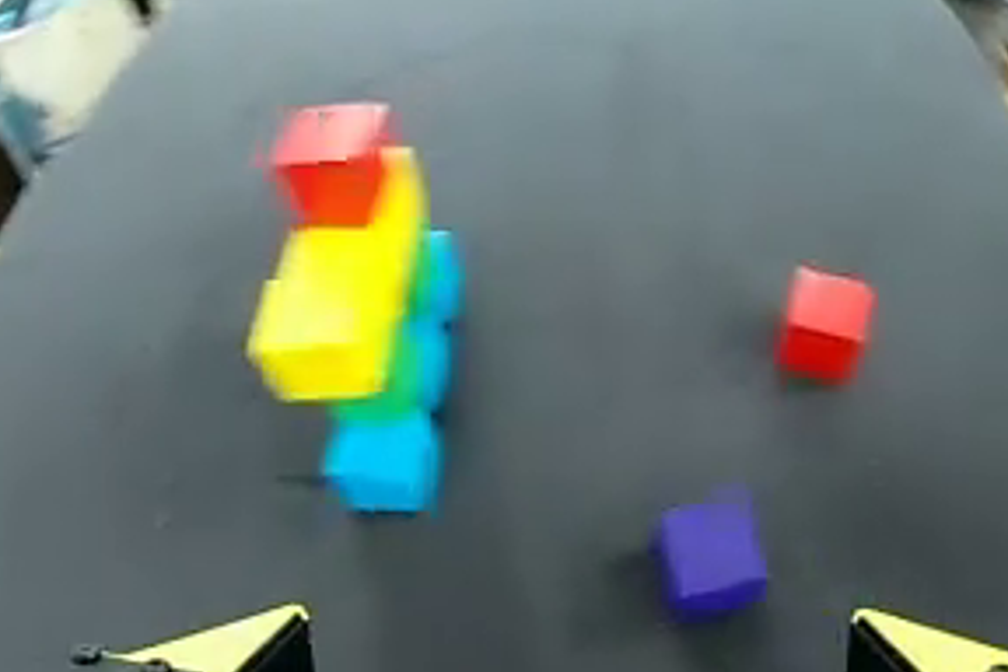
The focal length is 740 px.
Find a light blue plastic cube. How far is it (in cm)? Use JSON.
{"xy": [383, 467], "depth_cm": 25.0}
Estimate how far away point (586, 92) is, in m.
0.42
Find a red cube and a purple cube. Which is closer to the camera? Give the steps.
Red cube: pixel (827, 316), depth ≈ 27.7 cm
Purple cube: pixel (708, 544), depth ≈ 22.8 cm
Compare the depths: 22.8 < 27.7
Closer to the camera: purple cube
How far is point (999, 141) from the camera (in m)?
0.38
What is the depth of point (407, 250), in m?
0.27
